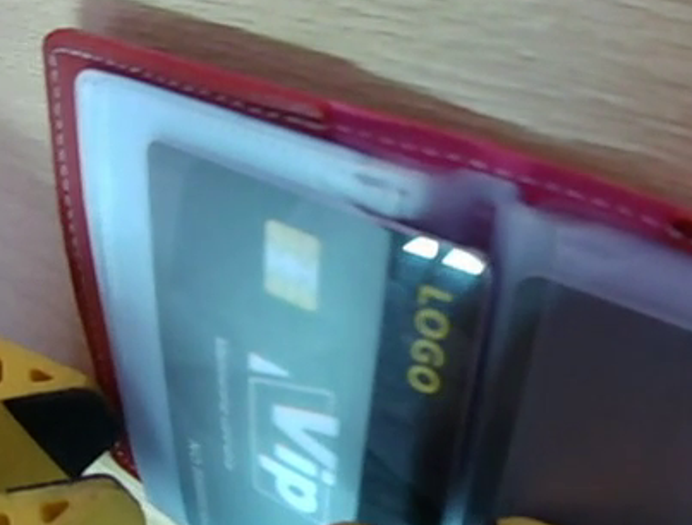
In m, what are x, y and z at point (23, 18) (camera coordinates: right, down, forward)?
(-0.066, -0.046, 0.127)

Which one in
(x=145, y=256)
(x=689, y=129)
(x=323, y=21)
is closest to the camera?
(x=689, y=129)

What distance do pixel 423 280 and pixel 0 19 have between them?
109 millimetres

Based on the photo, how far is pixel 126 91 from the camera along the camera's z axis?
10.0 centimetres

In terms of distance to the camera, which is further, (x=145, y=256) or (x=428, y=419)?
(x=145, y=256)

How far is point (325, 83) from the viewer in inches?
3.62

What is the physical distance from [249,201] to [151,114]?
0.066 ft

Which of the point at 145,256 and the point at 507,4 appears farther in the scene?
the point at 145,256

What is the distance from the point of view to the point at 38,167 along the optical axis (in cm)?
14.1

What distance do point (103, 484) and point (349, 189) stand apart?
76mm

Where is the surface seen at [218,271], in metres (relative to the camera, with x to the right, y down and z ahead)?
(-0.018, 0.002, 0.102)

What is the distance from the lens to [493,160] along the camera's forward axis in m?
0.078

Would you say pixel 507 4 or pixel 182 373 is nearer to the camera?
pixel 507 4

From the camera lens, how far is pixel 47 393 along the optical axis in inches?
5.60

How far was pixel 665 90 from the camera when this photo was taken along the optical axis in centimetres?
6.8

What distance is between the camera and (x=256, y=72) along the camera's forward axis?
9.8 cm

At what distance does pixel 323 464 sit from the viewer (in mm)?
107

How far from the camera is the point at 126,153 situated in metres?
0.105

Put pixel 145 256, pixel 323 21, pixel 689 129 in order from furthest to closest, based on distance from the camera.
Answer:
pixel 145 256, pixel 323 21, pixel 689 129

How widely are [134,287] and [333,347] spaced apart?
0.134 feet

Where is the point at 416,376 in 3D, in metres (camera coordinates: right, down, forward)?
(0.009, 0.014, 0.089)

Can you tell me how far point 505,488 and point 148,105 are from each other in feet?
0.233

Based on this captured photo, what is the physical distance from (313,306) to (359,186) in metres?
0.019
